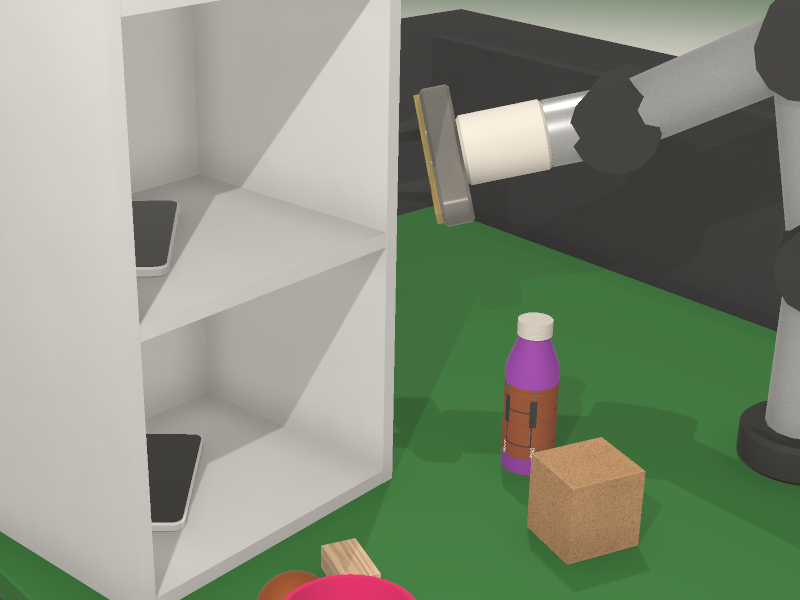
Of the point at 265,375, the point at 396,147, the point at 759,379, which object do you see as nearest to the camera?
the point at 396,147

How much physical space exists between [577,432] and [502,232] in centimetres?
54.1

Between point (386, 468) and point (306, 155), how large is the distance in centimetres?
27.4

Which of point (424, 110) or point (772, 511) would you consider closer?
point (772, 511)

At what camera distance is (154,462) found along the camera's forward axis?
114.0 cm

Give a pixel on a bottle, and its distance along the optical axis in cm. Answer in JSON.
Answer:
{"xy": [530, 393], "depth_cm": 114.2}

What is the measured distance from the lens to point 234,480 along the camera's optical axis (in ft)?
3.711

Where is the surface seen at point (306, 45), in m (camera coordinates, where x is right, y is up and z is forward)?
(-0.074, 0.201, 1.066)

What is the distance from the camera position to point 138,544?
94.6cm

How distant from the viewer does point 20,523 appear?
1050 millimetres

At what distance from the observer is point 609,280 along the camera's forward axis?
1597mm

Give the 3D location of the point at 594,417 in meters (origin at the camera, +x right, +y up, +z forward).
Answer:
(0.183, -0.111, 1.275)

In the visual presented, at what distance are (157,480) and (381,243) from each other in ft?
0.890

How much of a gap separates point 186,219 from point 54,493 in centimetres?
24.0

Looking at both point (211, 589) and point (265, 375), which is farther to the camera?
point (265, 375)

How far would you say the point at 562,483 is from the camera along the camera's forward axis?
103.2 centimetres

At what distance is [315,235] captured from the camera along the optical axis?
3.473ft

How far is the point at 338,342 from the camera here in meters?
1.141
